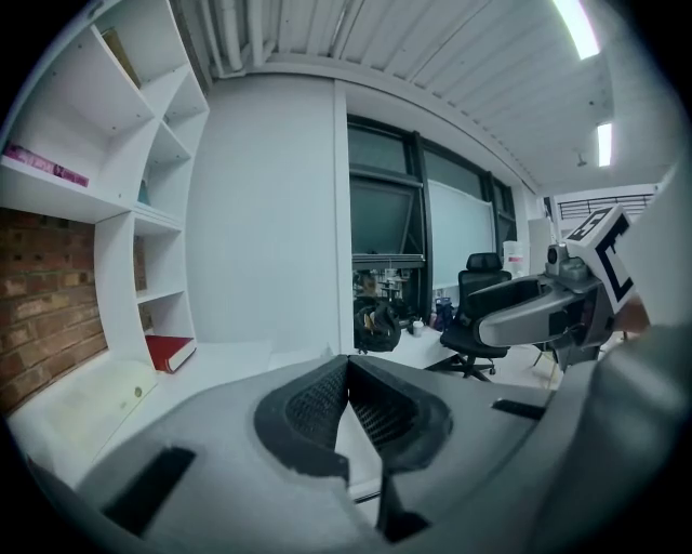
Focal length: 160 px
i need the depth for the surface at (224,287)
Approximately 0.830m.

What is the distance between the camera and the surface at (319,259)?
The depth is 1.004m.

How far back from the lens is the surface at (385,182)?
Maybe 1.449m.

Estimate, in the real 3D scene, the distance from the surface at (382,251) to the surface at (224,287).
About 1.335m.

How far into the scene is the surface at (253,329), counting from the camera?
That's 0.895m.

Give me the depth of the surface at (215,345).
Roughly 0.555m.

